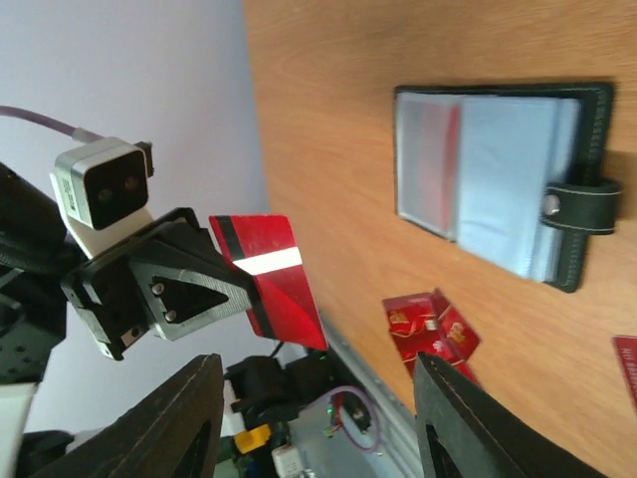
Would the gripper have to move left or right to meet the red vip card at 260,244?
Easy: left.
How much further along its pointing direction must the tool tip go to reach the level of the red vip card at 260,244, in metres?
0.109 metres more.
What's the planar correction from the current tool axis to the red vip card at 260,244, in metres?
Shift 0.030 metres to the left and 0.020 metres down.
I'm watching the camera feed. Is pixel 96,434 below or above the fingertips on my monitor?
Pixel 96,434 appears below the fingertips in the image.
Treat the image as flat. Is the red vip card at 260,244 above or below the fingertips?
In the image, the red vip card at 260,244 is above the fingertips.
